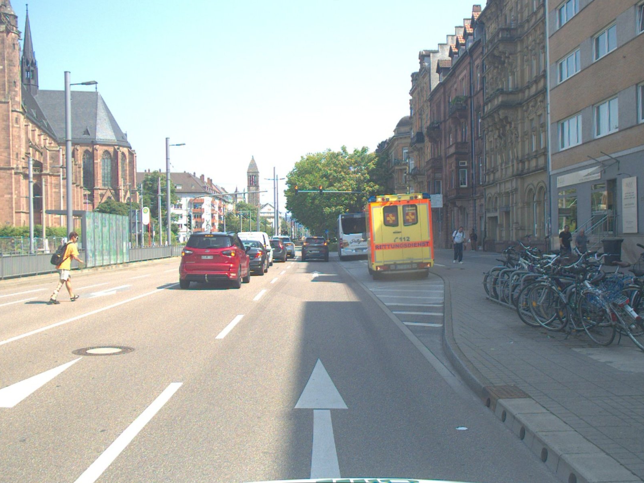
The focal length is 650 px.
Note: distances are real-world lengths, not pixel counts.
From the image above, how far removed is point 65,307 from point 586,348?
11.3 m

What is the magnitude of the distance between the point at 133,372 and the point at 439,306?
7.87m

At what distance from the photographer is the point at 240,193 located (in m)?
60.1

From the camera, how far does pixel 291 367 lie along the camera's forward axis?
25.5 ft

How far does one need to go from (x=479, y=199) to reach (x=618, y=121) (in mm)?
23458

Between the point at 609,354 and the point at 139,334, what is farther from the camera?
the point at 139,334

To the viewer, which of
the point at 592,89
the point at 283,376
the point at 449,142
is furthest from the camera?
the point at 449,142

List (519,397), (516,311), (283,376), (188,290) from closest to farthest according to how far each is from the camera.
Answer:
(519,397) < (283,376) < (516,311) < (188,290)

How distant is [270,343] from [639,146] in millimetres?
22251

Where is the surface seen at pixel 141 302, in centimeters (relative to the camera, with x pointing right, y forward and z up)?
(-418, 1519, -135)

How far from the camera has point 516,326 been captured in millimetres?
9918

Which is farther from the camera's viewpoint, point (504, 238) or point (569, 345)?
point (504, 238)

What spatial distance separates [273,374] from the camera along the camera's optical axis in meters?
7.26

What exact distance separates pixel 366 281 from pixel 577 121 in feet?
55.0

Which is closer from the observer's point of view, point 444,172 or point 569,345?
point 569,345

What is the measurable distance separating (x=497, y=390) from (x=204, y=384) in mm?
2977

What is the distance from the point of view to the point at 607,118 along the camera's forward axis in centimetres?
2937

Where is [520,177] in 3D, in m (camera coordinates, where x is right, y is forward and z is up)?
(12.49, 40.74, 3.83)

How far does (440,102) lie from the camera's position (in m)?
65.6

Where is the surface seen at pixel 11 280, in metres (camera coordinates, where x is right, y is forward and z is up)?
(-11.26, 23.77, -1.34)

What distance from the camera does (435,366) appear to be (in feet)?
26.0

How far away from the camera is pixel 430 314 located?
12.4 meters

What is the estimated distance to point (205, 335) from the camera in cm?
995
